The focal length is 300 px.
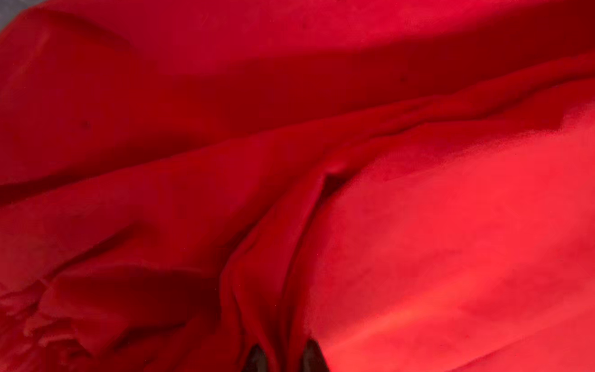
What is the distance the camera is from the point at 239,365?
0.106 meters

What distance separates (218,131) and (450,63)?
0.310ft

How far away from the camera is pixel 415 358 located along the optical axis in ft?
0.407

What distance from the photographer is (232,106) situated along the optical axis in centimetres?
12.0

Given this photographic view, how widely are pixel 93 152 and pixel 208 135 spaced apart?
0.043m

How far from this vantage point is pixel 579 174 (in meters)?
0.115

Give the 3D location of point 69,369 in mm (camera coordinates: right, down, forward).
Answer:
(-90, 67, 116)

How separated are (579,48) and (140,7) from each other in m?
0.168

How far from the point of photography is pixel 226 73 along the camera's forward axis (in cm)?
11.8

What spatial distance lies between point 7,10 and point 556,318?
26.0cm

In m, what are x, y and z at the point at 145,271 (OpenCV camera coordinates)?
(-0.060, 0.032, 0.118)

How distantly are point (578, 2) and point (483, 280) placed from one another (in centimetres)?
10.6

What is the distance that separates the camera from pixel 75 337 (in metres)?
0.114

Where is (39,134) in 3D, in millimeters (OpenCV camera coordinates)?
(-96, -18, 109)

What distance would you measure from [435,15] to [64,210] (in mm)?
155

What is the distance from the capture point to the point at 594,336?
150mm

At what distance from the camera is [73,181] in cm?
11.2

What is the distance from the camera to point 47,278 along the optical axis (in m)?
0.112
